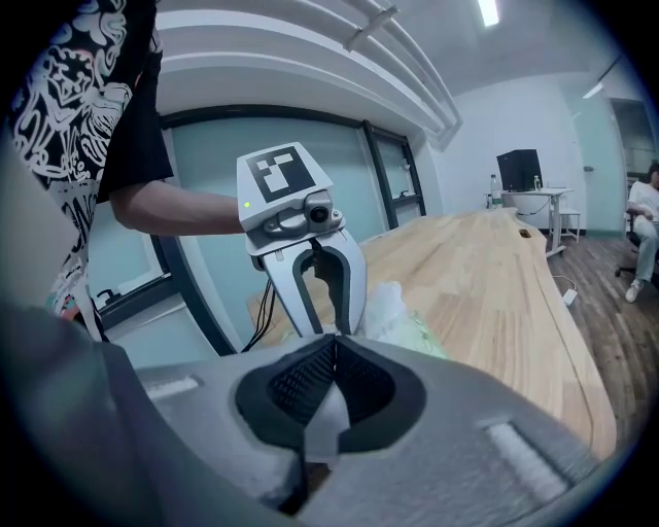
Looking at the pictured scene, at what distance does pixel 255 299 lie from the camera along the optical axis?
511mm

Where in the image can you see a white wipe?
[324,417]

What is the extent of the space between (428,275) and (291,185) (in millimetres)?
334

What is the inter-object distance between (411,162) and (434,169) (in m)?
0.336

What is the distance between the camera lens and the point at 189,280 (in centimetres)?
57.3

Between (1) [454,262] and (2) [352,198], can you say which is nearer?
(1) [454,262]

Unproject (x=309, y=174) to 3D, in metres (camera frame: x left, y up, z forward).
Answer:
(0.023, 0.083, 0.142)

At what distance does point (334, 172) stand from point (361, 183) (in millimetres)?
334

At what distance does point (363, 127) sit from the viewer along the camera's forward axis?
1291mm

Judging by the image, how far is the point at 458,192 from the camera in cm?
221.5

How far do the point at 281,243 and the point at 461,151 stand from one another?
339.9 centimetres

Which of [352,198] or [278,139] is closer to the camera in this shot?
[278,139]

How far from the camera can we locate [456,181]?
7.127ft

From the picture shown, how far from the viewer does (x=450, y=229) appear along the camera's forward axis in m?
0.614

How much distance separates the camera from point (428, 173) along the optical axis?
1.836 metres

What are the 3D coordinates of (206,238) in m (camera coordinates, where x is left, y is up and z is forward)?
(0.673, 0.110, 0.697)

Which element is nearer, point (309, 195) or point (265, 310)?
point (309, 195)

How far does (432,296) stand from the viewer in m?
0.250
